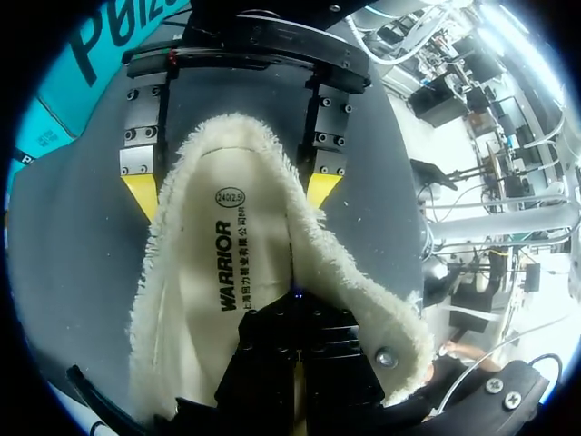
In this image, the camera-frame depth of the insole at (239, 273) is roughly 100 mm.
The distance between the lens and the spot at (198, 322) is 96 mm.
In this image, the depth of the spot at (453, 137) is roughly 1856 mm.
